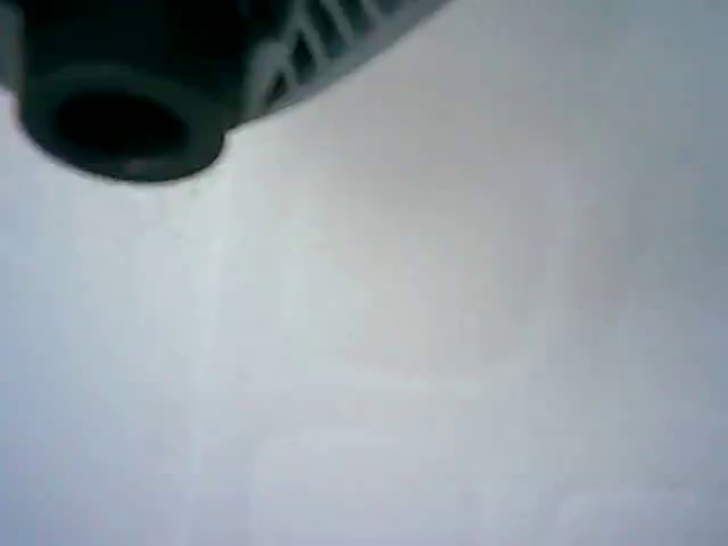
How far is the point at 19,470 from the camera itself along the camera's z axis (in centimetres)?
16.9

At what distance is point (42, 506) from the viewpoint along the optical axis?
0.168m

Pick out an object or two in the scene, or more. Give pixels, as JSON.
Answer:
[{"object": "black sleeve", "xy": [120, 120]}]
